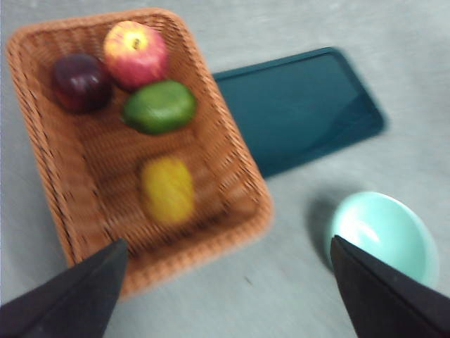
How far to the left or right of where the gripper is pointing is the red apple near (136, 53) in mm? Tell me briefly.
101mm left or so.

Is the brown wicker basket near (239, 179) at a distance of less than 97mm from the tips of the gripper fingers?
No.

Please say if the orange-yellow fruit near (168, 189) is on the left or right of the tool. Tell me briefly.
Going by the photo, left.

Is the green fruit near (160, 105) within a radius of 400mm around the gripper fingertips?
Yes.

what in-plane offset gets the end effector aligned with the dark purple fruit near (81, 82) in the wrist cam view
Give it in mm. Tell me briefly.
Approximately 153mm left and 39mm up.

